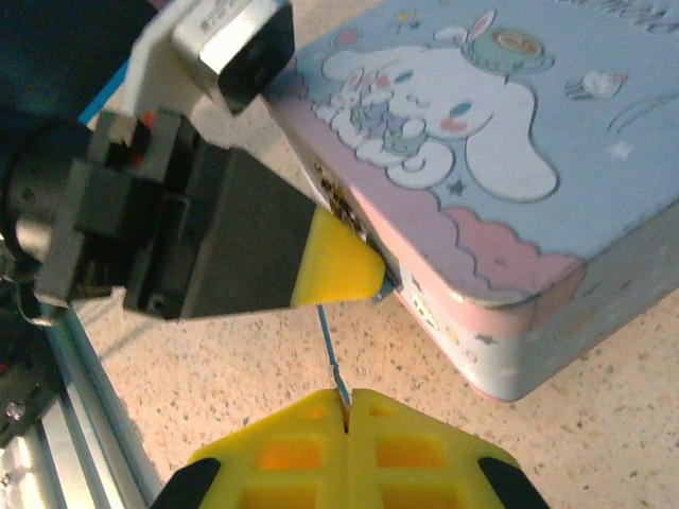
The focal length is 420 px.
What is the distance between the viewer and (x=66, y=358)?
1.140 ft

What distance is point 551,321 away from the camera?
117mm

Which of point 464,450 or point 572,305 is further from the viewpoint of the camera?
point 572,305

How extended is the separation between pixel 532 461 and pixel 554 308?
0.091 m

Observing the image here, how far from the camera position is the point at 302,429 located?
7.3 centimetres

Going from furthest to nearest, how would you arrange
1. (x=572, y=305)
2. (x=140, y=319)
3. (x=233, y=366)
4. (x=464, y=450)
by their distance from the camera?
(x=140, y=319)
(x=233, y=366)
(x=572, y=305)
(x=464, y=450)

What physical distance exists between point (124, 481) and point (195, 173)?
0.751 ft

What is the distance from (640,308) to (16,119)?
0.818 ft

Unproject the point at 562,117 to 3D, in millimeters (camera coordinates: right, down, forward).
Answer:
(72, -46, 135)

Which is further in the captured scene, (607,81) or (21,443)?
(21,443)

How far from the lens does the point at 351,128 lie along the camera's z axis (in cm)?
15.3

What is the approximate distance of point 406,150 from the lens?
14.2 centimetres

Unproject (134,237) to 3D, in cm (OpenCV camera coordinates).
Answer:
(-6.3, -0.7, 12.6)

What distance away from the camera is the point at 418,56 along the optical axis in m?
0.176

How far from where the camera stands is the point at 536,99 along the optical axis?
142 mm

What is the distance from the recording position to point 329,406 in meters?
0.082

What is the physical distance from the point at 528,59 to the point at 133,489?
1.025ft

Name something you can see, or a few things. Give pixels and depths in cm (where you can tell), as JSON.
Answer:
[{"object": "metal rail", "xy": [73, 382], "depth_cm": 32.9}, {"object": "key", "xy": [328, 337]}, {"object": "padlock", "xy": [385, 284], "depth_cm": 17.0}]
